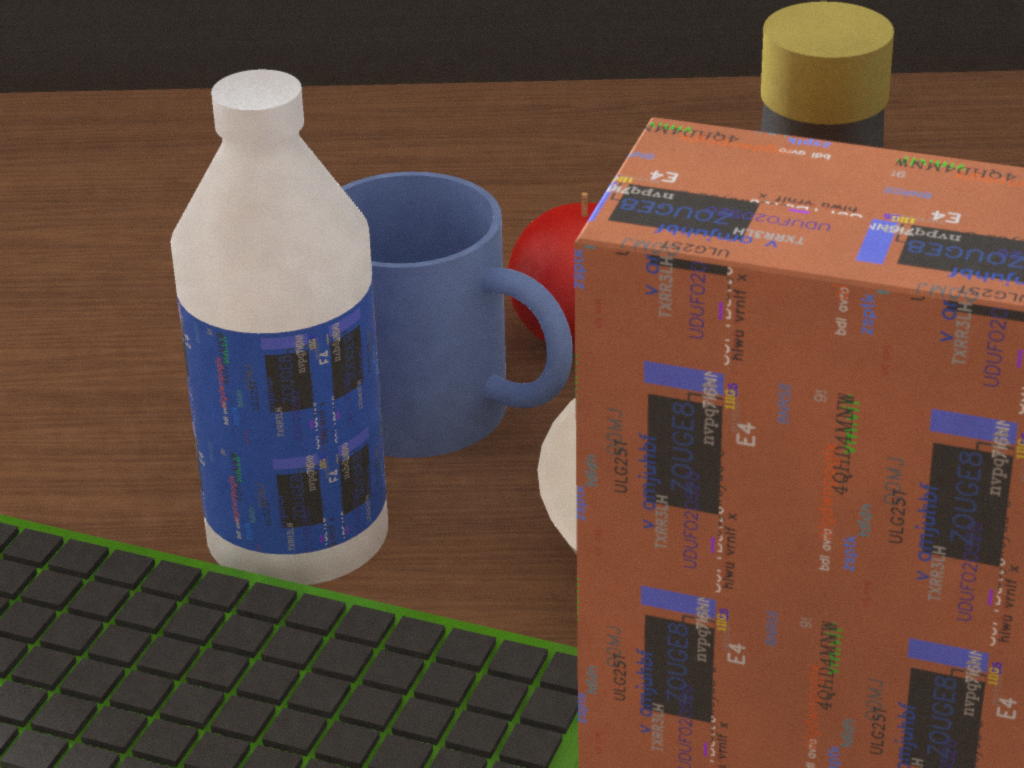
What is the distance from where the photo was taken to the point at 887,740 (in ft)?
1.645

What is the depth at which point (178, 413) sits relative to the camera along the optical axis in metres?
0.938

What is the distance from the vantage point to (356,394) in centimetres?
81.3

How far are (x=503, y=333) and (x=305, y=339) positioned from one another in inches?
5.70

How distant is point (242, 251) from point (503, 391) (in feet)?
0.544

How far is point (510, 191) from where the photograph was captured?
108.5 centimetres

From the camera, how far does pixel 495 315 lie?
0.897 meters

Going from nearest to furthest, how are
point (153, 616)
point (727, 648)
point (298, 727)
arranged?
point (727, 648) → point (298, 727) → point (153, 616)

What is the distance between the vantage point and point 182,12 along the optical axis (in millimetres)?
1218

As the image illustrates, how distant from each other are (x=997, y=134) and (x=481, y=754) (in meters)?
0.512

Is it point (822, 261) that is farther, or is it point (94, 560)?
point (94, 560)

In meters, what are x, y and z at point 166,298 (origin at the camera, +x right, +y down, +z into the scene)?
(-0.153, -0.038, 1.012)

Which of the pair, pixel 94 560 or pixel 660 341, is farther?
pixel 94 560

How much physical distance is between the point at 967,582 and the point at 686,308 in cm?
8.2

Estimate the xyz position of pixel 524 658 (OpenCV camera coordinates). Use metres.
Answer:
(0.004, 0.094, 0.781)

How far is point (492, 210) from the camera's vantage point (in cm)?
89.5

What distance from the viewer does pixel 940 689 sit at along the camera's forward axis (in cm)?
48.9
